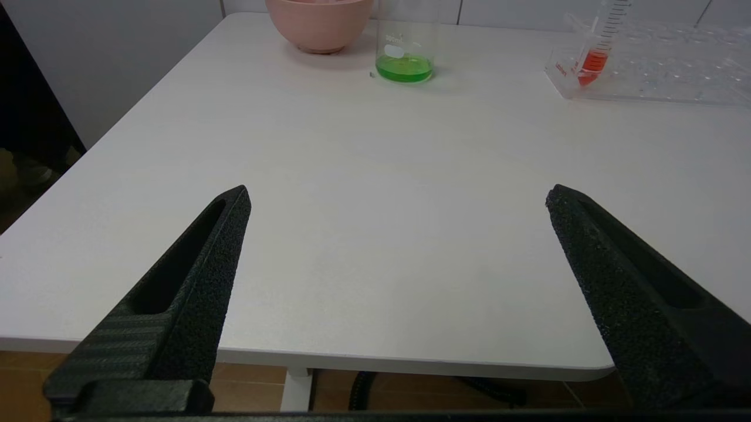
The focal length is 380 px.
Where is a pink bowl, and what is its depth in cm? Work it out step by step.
Pixel: (320, 24)
Endpoints: (275, 27), (365, 27)
Apparent size = 365 − 275 = 90 px
Actual size ≈ 11.9 cm
Depth = focal length × actual size ÷ apparent size = 380 × 11.9 ÷ 90 = 50.2 cm
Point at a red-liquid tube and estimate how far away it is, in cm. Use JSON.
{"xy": [598, 43], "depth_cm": 43.2}
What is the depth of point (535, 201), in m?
0.324
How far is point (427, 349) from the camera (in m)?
0.223
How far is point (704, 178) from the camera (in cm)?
35.7
